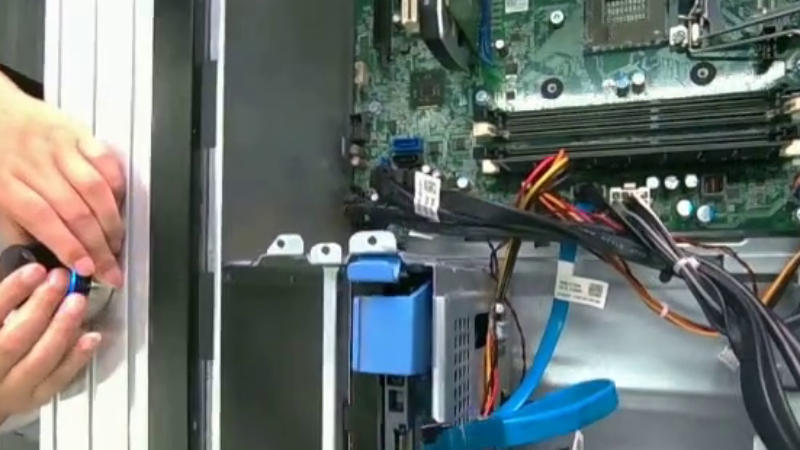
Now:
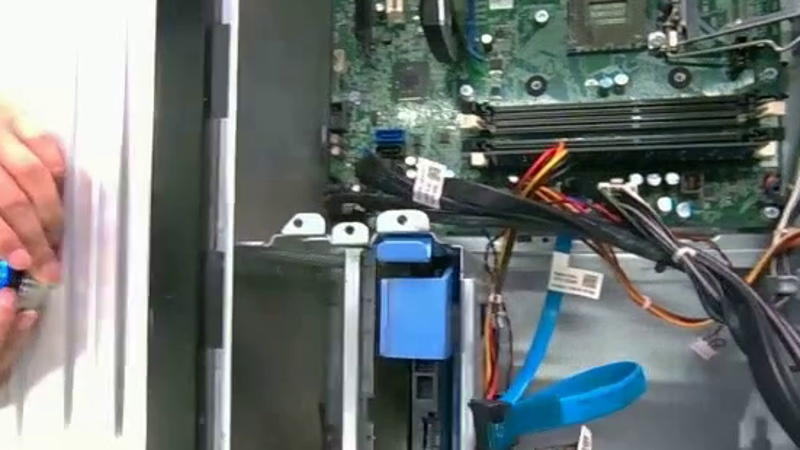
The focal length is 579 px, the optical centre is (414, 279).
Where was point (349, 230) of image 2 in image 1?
[325, 250]
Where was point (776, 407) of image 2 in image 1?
[760, 426]
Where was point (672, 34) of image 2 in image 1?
[695, 27]
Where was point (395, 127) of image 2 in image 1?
[413, 135]
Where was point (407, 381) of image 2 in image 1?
[379, 394]
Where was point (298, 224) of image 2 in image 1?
[281, 244]
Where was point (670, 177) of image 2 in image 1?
[689, 180]
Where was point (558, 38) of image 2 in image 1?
[574, 38]
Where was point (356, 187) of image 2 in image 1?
[374, 197]
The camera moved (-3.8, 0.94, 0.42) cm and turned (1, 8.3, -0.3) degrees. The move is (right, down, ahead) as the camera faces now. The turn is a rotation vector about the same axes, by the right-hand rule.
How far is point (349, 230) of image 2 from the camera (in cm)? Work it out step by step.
Match in image 1: (325, 250)
Lens distortion: small
Without the rotation = (325, 250) rotated by (-1, -8.3, 0.3) degrees = (237, 259)
Parallax in x = 237 - 349 = -112 px
Pixels from centre = 237 - 414 = -177 px
Depth = (focal length * move right - pixels from centre * move ahead) / parallax = (579 * (-3.8) - (-177) * 0.42) / (-112) = (-2200.2 - (-74.34)) / (-112) = -2125.86 / (-112) = 19.0 cm
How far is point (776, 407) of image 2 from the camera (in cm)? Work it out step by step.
Match in image 1: (760, 426)
Lens distortion: small
Without the rotation = (760, 426) rotated by (-1, -8.3, 0.3) degrees = (655, 428)
Parallax in x = 655 - 776 = -121 px
Pixels from centre = 655 - 414 = 241 px
Depth = (focal length * move right - pixels from centre * move ahead) / parallax = (579 * (-3.8) - 241 * 0.42) / (-121) = (-2200.2 - 101.22) / (-121) = -2301.42 / (-121) = 19.0 cm
